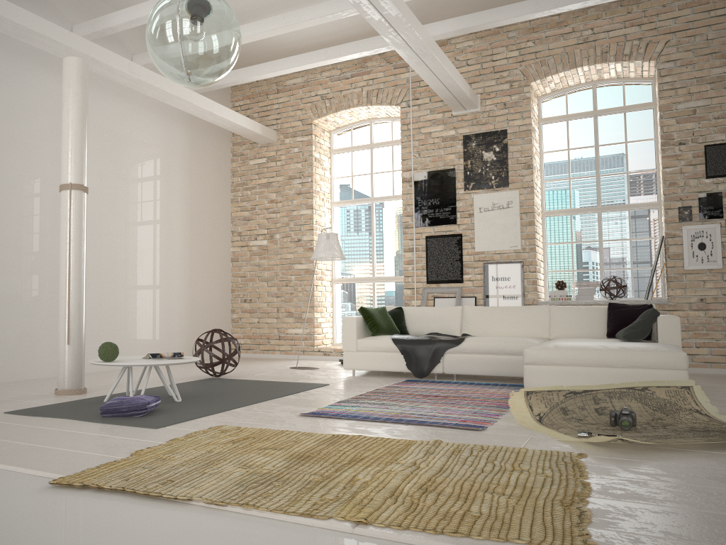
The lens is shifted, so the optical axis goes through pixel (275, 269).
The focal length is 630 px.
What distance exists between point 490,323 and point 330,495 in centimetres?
513

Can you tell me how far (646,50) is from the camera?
7.69m

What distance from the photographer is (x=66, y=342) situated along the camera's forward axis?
5683mm

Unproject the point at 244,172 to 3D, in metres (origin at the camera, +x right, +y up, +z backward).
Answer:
(-0.53, 1.61, -10.56)

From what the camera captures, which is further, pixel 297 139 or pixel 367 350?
pixel 297 139

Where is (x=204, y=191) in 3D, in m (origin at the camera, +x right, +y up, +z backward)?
(-1.13, 1.24, -10.03)

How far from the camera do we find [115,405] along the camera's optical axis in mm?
4378

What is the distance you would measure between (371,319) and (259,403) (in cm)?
256

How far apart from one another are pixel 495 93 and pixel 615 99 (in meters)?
1.57

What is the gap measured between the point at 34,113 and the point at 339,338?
223 inches

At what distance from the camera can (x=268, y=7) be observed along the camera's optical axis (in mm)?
8424

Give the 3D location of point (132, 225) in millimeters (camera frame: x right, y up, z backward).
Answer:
(-1948, 596, -8573)

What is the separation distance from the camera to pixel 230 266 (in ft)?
34.7

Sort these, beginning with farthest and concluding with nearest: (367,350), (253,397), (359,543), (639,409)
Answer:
(367,350) → (253,397) → (639,409) → (359,543)

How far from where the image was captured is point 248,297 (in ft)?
34.1

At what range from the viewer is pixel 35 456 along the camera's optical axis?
323 centimetres

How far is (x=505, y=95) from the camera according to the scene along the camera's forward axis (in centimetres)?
849

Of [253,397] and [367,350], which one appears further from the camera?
[367,350]

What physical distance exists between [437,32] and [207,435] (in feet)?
19.9

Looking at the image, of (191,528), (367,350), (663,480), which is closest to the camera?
(191,528)

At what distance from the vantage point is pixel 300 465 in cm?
299

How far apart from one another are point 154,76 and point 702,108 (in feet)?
21.2

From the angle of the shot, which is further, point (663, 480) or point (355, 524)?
point (663, 480)
